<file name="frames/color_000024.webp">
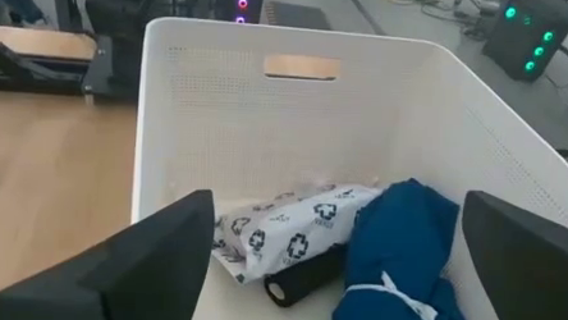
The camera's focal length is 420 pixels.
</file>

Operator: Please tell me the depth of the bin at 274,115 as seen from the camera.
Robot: approximately 42.3 cm
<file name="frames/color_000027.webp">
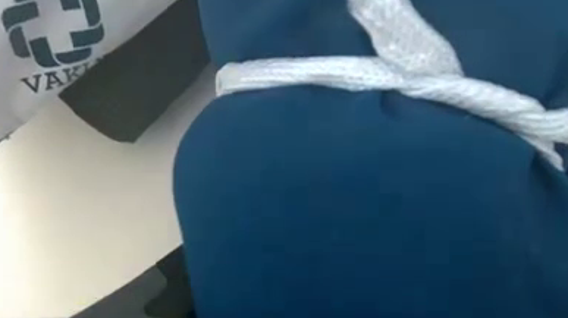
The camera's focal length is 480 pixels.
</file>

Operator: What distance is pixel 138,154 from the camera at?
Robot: approximately 18.2 cm
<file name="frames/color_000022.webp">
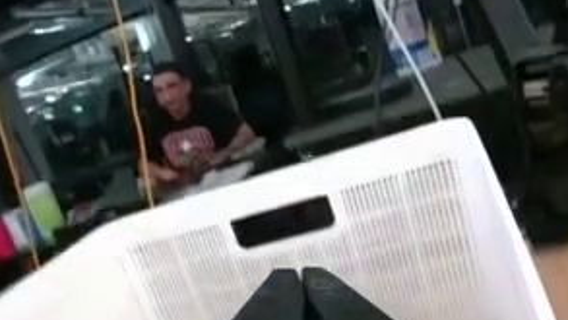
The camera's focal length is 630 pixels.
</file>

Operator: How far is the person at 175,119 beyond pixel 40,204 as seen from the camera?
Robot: approximately 40.8 cm
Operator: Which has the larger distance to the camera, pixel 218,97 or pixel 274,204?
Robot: pixel 218,97
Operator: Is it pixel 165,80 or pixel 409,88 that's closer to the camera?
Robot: pixel 409,88
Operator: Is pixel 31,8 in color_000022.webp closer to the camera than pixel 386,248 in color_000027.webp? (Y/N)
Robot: N
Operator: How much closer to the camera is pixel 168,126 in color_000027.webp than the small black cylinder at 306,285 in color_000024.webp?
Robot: 21.8 cm
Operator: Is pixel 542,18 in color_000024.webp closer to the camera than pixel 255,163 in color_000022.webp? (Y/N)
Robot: N
